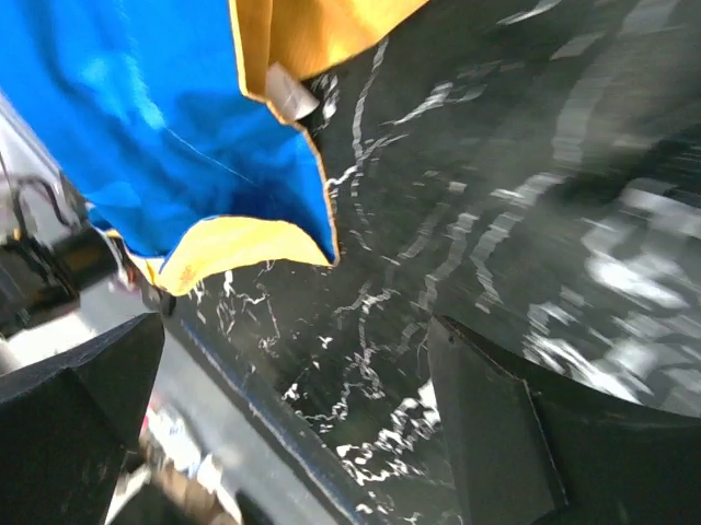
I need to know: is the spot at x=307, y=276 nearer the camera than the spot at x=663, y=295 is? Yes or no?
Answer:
No.
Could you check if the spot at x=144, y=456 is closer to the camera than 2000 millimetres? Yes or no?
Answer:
Yes.
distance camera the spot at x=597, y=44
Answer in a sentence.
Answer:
Seen from the camera, the spot at x=597, y=44 lies at a depth of 139 millimetres.
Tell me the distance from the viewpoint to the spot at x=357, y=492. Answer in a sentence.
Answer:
The estimated depth of the spot at x=357, y=492 from the camera is 427 millimetres.
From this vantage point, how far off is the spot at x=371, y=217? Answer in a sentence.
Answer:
The camera's distance to the spot at x=371, y=217 comes out to 233 millimetres.
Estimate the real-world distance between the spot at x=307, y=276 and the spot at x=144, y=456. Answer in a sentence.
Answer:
The distance from the spot at x=307, y=276 to the spot at x=144, y=456 is 1046 millimetres.
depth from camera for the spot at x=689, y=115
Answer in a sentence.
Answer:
The spot at x=689, y=115 has a depth from the camera of 134 millimetres.
